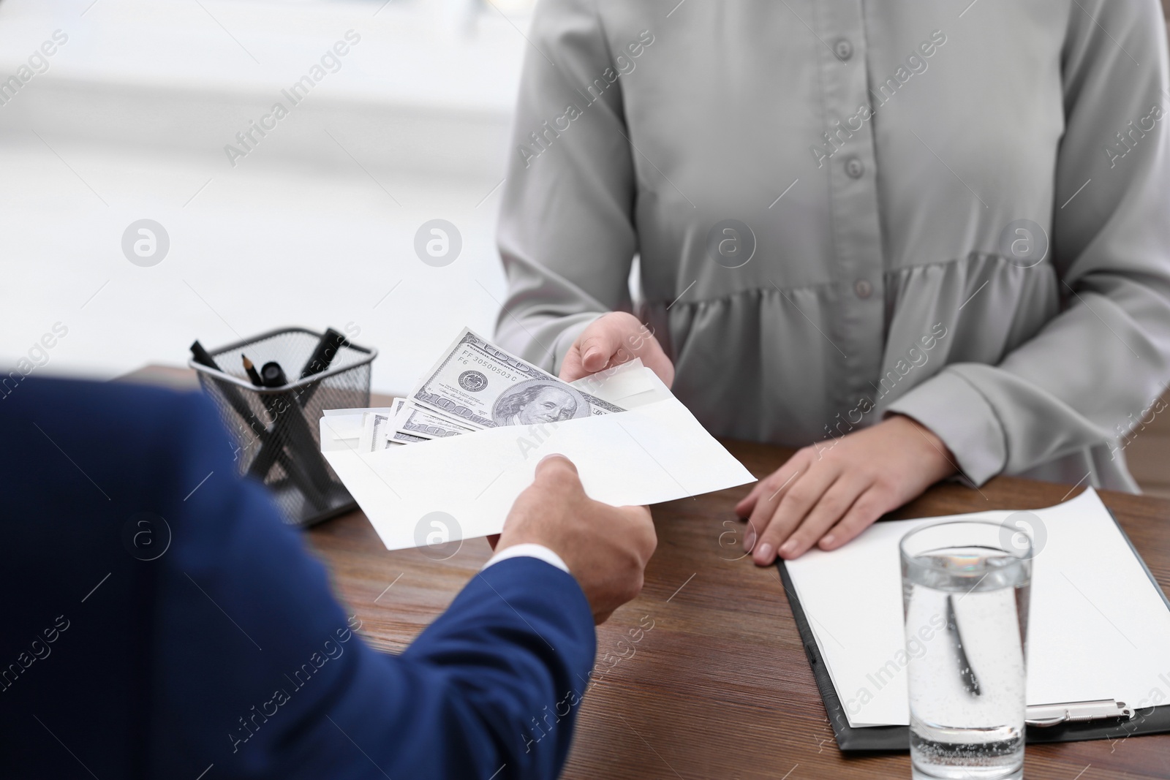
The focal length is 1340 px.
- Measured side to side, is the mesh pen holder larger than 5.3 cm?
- Yes
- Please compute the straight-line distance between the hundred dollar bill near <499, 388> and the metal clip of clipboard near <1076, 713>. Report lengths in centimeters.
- Roughly 34.1 cm in a straight line.
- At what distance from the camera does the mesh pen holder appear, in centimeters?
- 78.7 cm or so.
